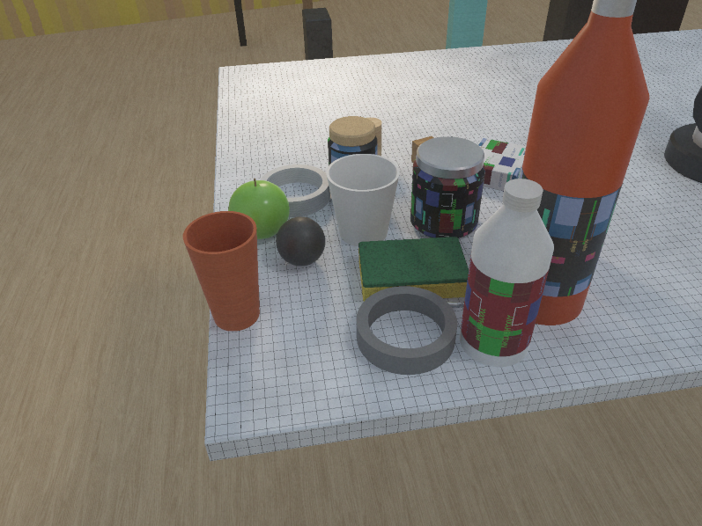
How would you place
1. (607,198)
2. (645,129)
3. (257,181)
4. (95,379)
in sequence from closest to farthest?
1. (607,198)
2. (257,181)
3. (645,129)
4. (95,379)

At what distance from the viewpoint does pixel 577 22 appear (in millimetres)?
1751

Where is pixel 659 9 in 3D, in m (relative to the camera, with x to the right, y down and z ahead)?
(0.933, -0.769, 1.766)

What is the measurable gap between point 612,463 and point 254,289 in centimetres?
102.9

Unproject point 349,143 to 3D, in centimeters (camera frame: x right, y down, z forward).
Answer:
(-0.2, -14.6, 71.5)

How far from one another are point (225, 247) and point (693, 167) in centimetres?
63.7

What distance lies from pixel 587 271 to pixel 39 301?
160.9 centimetres

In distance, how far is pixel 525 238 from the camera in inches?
18.67

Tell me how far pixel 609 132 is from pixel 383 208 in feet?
0.887

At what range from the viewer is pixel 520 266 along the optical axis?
0.478 m

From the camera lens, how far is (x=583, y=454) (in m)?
1.276

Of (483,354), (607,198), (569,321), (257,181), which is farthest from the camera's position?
(257,181)

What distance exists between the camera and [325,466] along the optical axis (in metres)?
1.266

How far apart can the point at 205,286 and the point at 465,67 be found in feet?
2.613

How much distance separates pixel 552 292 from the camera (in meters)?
0.569

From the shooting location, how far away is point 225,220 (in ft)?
1.898

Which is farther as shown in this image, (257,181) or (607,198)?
(257,181)

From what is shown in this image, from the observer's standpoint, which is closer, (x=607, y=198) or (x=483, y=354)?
(x=607, y=198)

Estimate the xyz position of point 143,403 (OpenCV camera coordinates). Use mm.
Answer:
(-501, 338, 1407)

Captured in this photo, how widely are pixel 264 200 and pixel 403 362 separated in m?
0.262

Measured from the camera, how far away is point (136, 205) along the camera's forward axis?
6.817ft

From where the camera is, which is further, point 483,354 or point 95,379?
point 95,379

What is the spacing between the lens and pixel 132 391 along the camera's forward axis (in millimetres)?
1434
